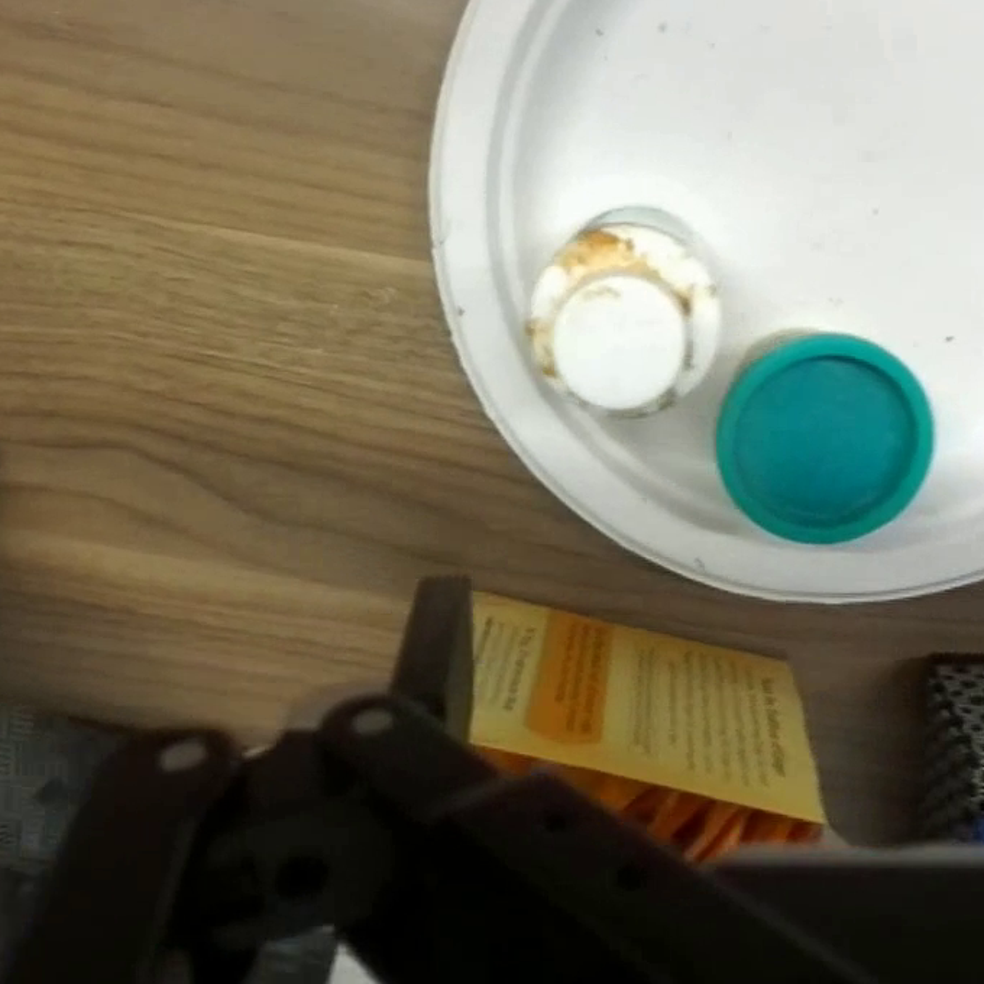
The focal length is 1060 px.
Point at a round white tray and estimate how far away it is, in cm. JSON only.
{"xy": [929, 116], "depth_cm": 27.7}
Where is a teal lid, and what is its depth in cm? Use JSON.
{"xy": [826, 437], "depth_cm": 25.7}
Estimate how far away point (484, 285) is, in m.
0.288
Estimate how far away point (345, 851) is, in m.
0.113
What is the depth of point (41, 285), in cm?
31.5
